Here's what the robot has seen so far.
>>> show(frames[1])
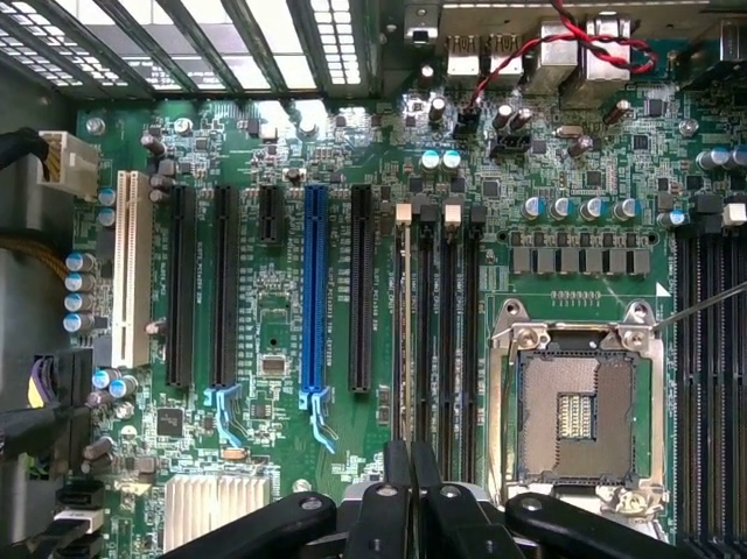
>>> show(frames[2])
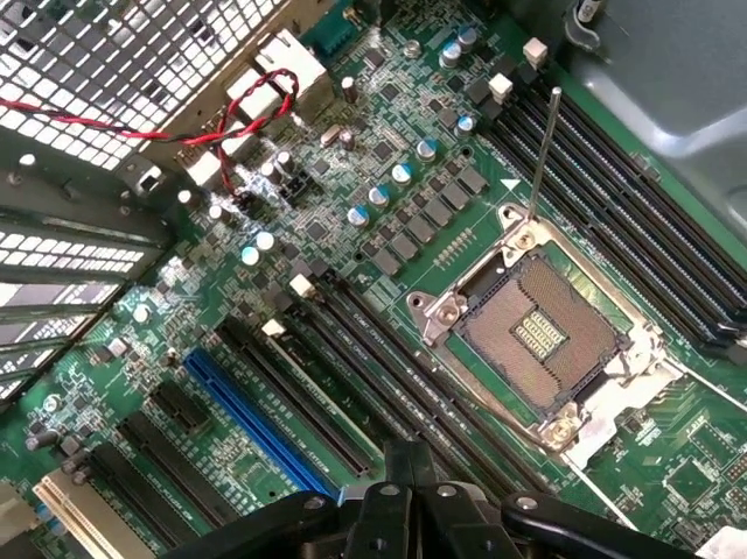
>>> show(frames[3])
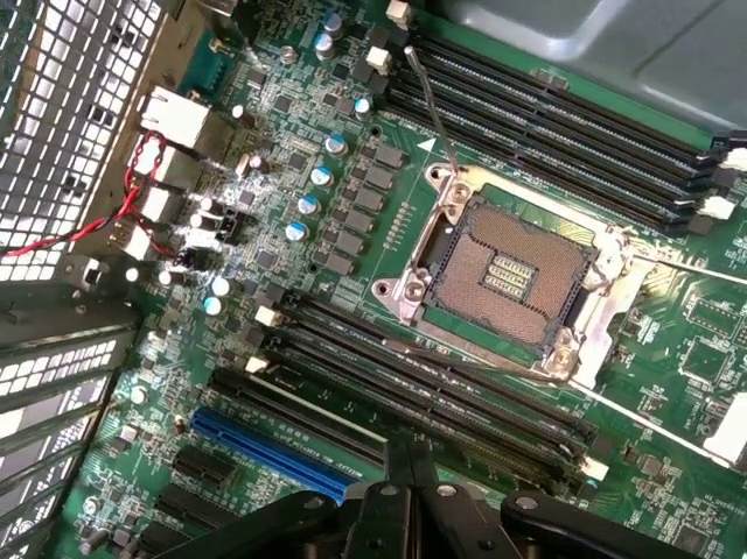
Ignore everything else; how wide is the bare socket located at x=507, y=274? The span of the bare socket located at x=507, y=274 from edge to edge is 8.6 centimeters.
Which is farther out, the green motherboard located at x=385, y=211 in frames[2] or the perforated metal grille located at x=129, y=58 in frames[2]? Comparing the green motherboard located at x=385, y=211 in frames[2] with the perforated metal grille located at x=129, y=58 in frames[2], the object at greater depth is the green motherboard.
